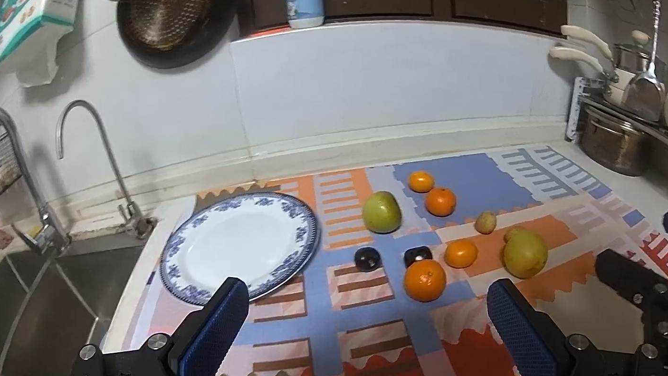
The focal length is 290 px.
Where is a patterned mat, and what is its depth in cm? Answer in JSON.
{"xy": [352, 350], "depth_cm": 22.5}
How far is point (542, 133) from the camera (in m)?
0.578
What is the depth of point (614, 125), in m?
0.422
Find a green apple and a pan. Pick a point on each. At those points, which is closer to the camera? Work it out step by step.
Green apple: at (381, 211), depth ≈ 33.5 cm
Pan: at (171, 13), depth ≈ 28.8 cm
Depths: 28.8 < 33.5
Answer: pan
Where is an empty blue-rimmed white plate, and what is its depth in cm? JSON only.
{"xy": [240, 243], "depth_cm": 34.7}
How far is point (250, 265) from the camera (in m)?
0.313
